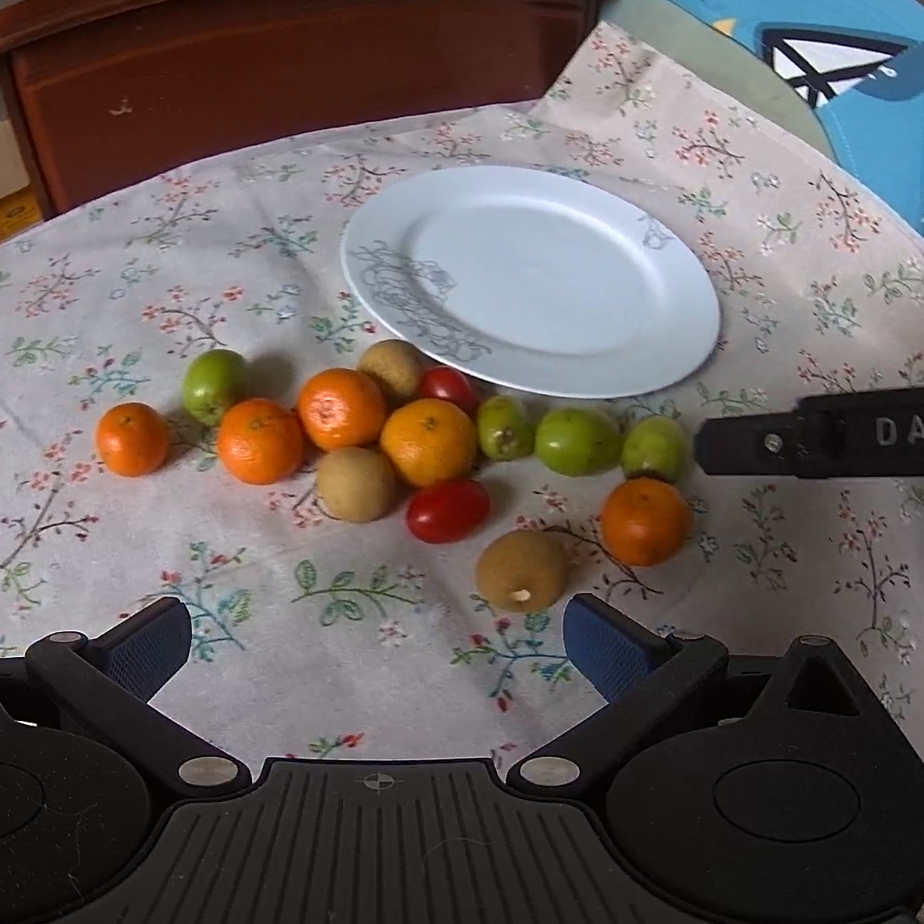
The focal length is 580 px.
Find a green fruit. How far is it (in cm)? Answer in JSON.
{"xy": [576, 441], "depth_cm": 21.0}
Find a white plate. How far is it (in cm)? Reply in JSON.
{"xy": [528, 279], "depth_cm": 29.4}
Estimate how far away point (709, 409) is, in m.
0.248
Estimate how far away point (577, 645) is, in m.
0.135
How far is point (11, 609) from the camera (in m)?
0.187
